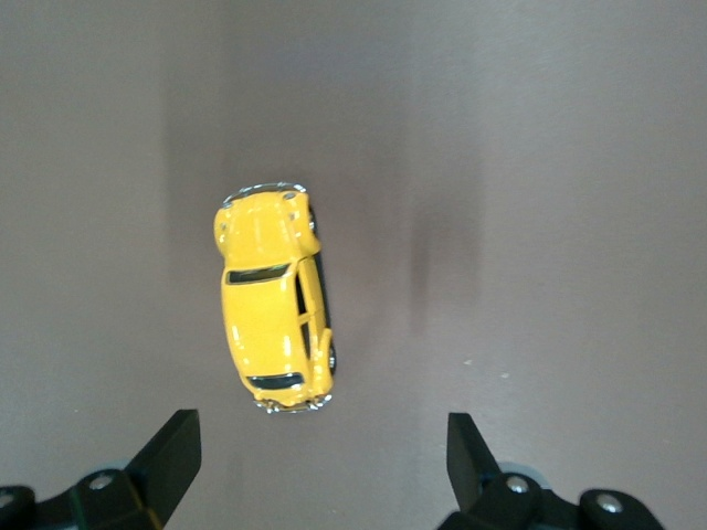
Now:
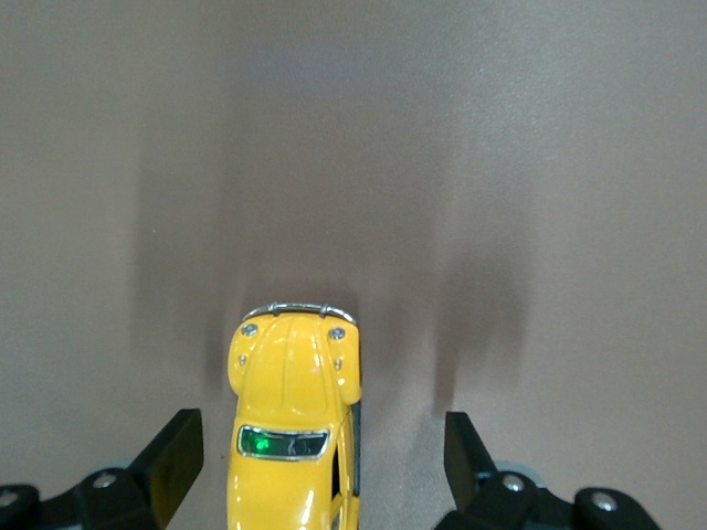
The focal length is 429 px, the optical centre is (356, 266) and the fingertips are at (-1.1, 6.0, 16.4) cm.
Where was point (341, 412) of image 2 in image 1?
[300, 251]
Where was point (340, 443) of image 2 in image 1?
[302, 273]
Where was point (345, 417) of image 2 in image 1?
[304, 258]
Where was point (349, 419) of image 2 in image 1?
[311, 264]
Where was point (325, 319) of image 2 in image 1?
[282, 191]
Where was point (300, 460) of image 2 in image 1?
[269, 281]
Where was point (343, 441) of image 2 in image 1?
[304, 273]
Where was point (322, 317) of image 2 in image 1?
[280, 191]
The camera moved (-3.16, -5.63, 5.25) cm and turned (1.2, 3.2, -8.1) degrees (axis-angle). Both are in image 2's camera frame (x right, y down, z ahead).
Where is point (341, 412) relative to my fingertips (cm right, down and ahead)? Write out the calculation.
Match in image 1: (300, 251)
Lens distortion: small
With the camera's turn undone = (300, 251) rotated by (-1.2, -3.2, 8.1) degrees = (278, 250)
Parallax in y = 250 - 412 = -162 px
Pixels from centre = 250 - 266 = -16 px
Depth = (focal length · move down - pixels from centre · move ahead) / parallax = (429 · (-5.63) - (-16) · 5.25) / (-162) = (-2415.27 - (-84)) / (-162) = -2331.27 / (-162) = 14.4 cm
Right of the camera = (x - centre x) · depth / focal length = (341 - 356) · 14.4 / 429 = -0.5 cm
Down from the camera = (y - centre y) · depth / focal length = (412 - 266) · 14.4 / 429 = 4.9 cm
From the fingertips = (right, down, depth) - fingertips = (-0.5, 4.9, 14.4) - (-1.1, 6.0, 16.4) = (0.6, -1.1, -2.0) cm
Between the fingers? maybe
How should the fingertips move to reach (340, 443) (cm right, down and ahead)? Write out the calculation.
Match in image 1: (302, 273)
Lens distortion: small
With the camera's turn undone = (302, 273) rotated by (-1.2, -3.2, 8.1) degrees = (276, 273)
Parallax in y = 273 - 443 = -170 px
Pixels from centre = 273 - 266 = 7 px
Depth = (focal length · move down - pixels from centre · move ahead) / parallax = (429 · (-5.63) - 7 · 5.25) / (-170) = (-2415.27 - 36.75) / (-170) = -2452.02 / (-170) = 14.4 cm
Right of the camera = (x - centre x) · depth / focal length = (340 - 356) · 14.4 / 429 = -0.5 cm
Down from the camera = (y - centre y) · depth / focal length = (443 - 266) · 14.4 / 429 = 5.9 cm
From the fingertips = (right, down, depth) - fingertips = (-0.5, 5.9, 14.4) - (-1.1, 6.0, 16.4) = (0.6, -0.1, -2.0) cm
Between the fingers? yes
